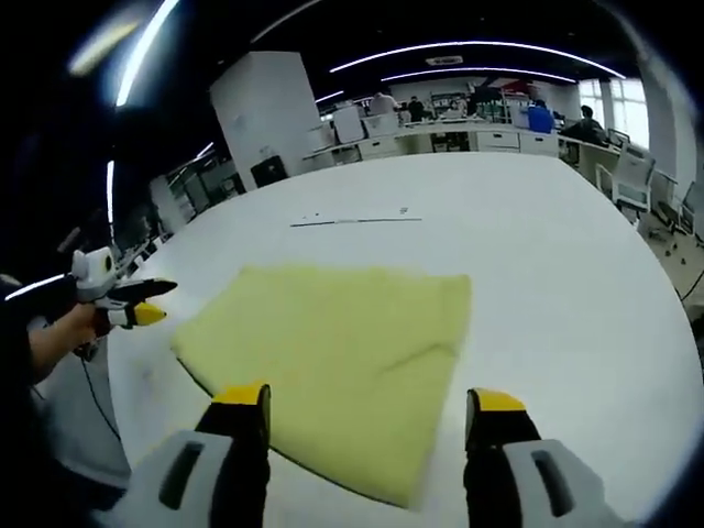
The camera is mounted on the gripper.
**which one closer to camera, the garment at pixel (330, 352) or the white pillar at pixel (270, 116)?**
the garment

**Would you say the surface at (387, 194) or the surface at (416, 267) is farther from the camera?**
the surface at (387, 194)

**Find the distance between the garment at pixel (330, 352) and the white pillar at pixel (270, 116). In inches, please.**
approximately 123.3 in

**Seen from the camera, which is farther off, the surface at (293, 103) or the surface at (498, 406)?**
the surface at (293, 103)

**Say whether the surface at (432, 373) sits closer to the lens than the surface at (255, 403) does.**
no

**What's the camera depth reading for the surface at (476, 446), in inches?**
approximately 2.4 in

